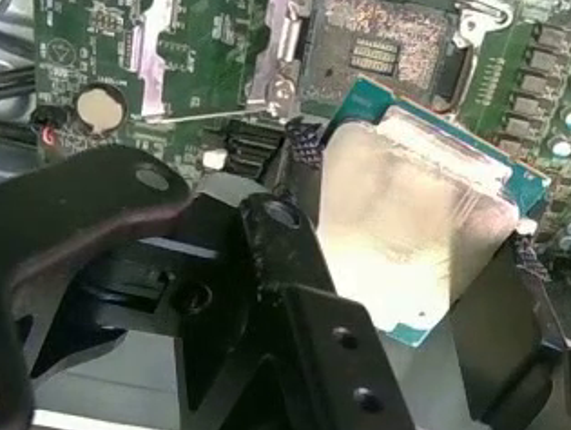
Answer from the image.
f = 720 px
What is the direct line distance between the point at (31, 262) and the cpu cover near (212, 44)? Tell me briefly.

roughly 24.7 centimetres

What is the direct line distance between the point at (46, 374) and the point at (533, 418)? Tell me briefly.

roughly 7.4 centimetres

What is the direct line distance between the point at (198, 361) and the point at (479, 195)? Tell me briefly.

roughly 6.6 centimetres

What is the direct line distance between the point at (207, 273) and the point at (243, 160)? Tell me briefly.

roughly 23.5 centimetres

The point at (31, 262) or the cpu cover near (212, 44), which one's closer? Tell me briefly.

The nearer one is the point at (31, 262).

Relative to the camera, is the point at (46, 374) farther off than the point at (479, 195)? Yes or no?

no

